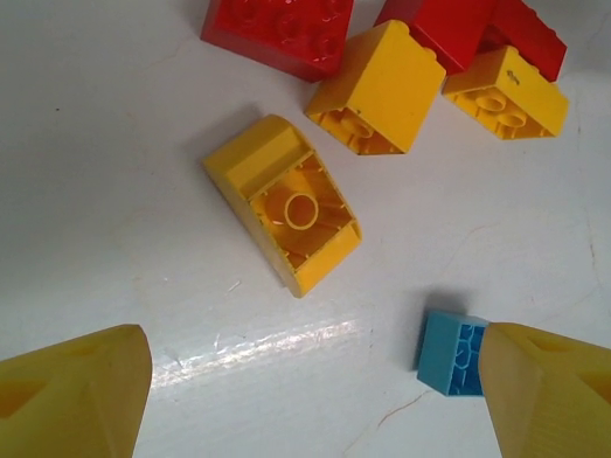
> fingertips to the upturned yellow brick at (286, 203), forward component along the approach axis only? Tell me briefly.
About 2.7 inches along the axis.
> is the gripper right of the blue brick at (452, 355)
no
> Up or down relative to the camera picture to get the arm pointing at the blue brick at (452, 355)? Tell me briefly.
Needs to go down.
> Work out how far left or right the upturned yellow brick at (286, 203) is from the claw. Tell me briefly.
Approximately 0.3 inches left.
